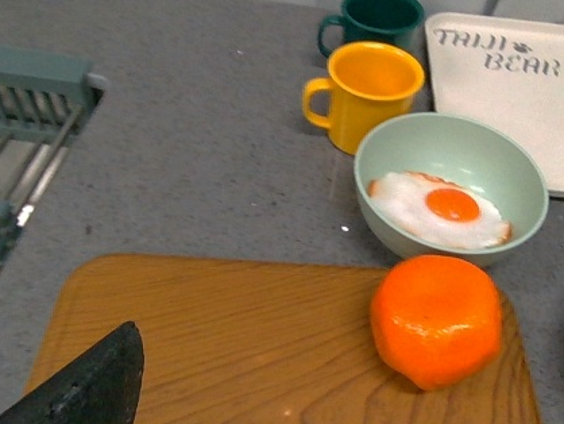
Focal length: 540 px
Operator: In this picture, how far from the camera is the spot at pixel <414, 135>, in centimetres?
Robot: From the viewpoint of this photo, the spot at pixel <414, 135> is 41.4 centimetres away.
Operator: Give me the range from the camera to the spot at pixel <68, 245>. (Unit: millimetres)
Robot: The depth of the spot at pixel <68, 245> is 391 millimetres.
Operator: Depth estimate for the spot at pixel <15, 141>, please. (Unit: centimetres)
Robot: The distance between the lens and the spot at pixel <15, 141> is 56.2 centimetres.
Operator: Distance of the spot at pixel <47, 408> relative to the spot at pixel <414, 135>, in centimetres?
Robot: The spot at pixel <47, 408> lies at a distance from the spot at pixel <414, 135> of about 37.6 centimetres.
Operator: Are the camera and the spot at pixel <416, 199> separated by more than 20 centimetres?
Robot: Yes.
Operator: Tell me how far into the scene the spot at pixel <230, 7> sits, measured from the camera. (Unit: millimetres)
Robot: The range from the camera to the spot at pixel <230, 7> is 630 millimetres.
